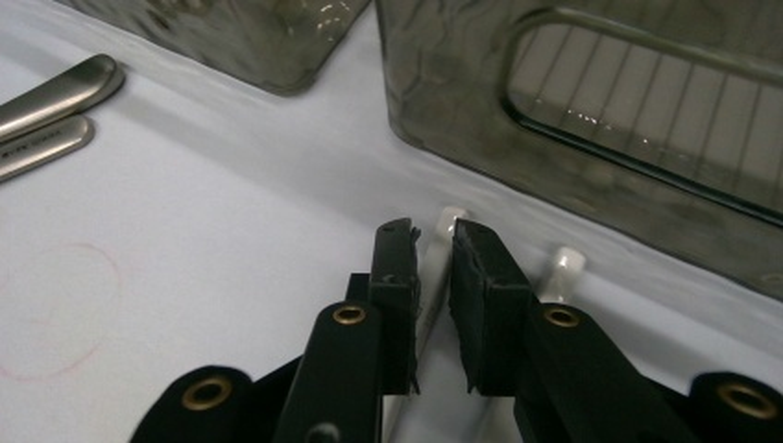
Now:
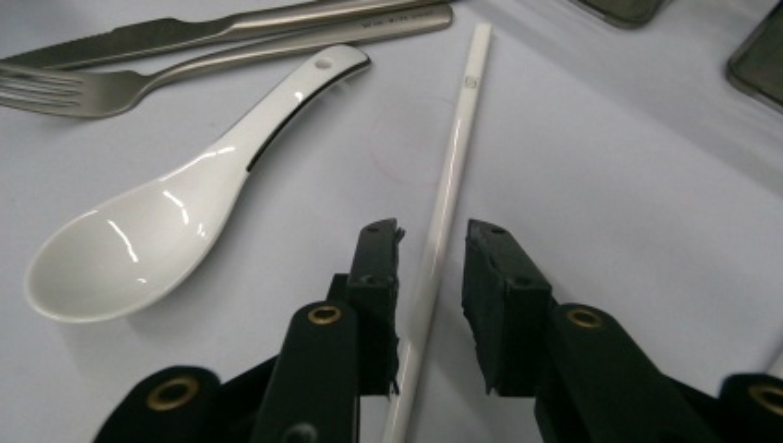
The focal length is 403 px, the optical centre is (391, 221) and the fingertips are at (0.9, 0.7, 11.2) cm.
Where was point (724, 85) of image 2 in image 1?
[396, 142]
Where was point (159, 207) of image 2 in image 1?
out of view
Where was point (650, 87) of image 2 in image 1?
[319, 164]
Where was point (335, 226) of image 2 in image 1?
out of view
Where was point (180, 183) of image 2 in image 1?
out of view
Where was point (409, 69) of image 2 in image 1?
[42, 211]
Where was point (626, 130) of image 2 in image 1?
[293, 227]
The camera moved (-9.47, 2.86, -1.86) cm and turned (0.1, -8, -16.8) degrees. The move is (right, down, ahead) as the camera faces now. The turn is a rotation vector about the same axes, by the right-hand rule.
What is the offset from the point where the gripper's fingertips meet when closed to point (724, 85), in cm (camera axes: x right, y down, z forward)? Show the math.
Same point in image 1: (396, 142)
Lens distortion: small
With the camera's turn undone = (396, 142) rotated by (-0.1, 8, 16.8) degrees = (475, 155)
Disparity in x = 475 − 724 = -249 px
Pixels from centre = 475 − 391 = 84 px
Depth = (focal length × move right − pixels from centre × move ahead) ÷ disparity = (403 × (-9.47) − 84 × (-1.86)) ÷ (-249) = (-3816.41 − (-156.24)) ÷ (-249) = -3660.17 ÷ (-249) = 14.7 cm
Right of the camera ≈ 12.3 cm
Down from the camera ≈ -5.0 cm
Offset = (right, down, depth) − fingertips = (12.3, -5.0, 14.7) − (0.9, 0.7, 11.2) = (11.4, -5.7, 3.5) cm
If I closed now, would that point be between the fingertips? no
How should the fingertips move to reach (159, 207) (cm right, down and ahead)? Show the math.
Same point in image 1: out of view, so can't triangulate
Depth by eye ≈ 13.5 cm
Right of the camera = (x − centre x) × depth ÷ focal length = (159 − 391) × 13.5 ÷ 403 = -7.8 cm
Down from the camera = (y − centre y) × depth ÷ focal length = (207 − 221) × 13.5 ÷ 403 = -0.5 cm
Offset = (right, down, depth) − fingertips = (-7.8, -0.5, 13.5) − (0.9, 0.7, 11.2) = (-8.7, -1.2, 2.3) cm
If I closed now, would that point be between the fingertips? no
